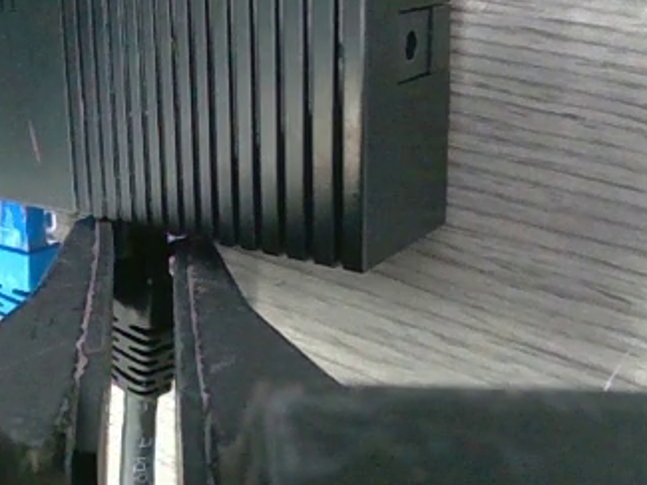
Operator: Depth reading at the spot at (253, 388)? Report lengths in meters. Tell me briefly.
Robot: Roughly 0.083 metres from the viewpoint.
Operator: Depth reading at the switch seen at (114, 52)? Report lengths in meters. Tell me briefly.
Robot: Roughly 0.118 metres from the viewpoint.
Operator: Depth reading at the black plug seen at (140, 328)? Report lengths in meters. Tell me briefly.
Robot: Roughly 0.136 metres from the viewpoint.
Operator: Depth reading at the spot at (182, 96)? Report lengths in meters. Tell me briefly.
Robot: Roughly 0.115 metres from the viewpoint.
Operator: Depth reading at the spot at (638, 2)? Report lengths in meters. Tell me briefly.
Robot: Roughly 0.115 metres from the viewpoint.
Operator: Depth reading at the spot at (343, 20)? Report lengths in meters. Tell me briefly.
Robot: Roughly 0.102 metres from the viewpoint.
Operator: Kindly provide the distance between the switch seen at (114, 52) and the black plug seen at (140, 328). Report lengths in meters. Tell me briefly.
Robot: ~0.045 metres
